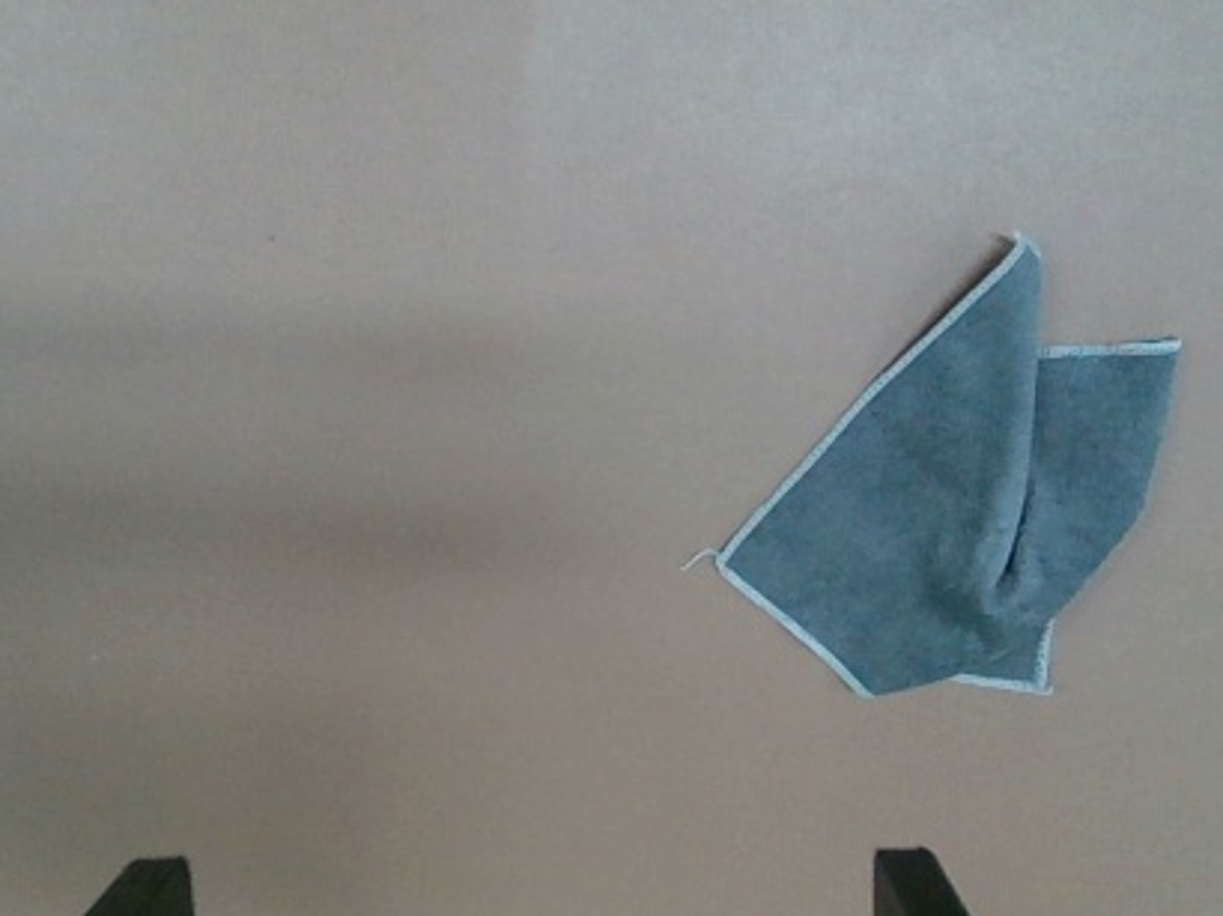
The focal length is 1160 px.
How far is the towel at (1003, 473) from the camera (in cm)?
61.9
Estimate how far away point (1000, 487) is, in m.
0.607
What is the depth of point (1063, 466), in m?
0.610
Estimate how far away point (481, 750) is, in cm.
66.4
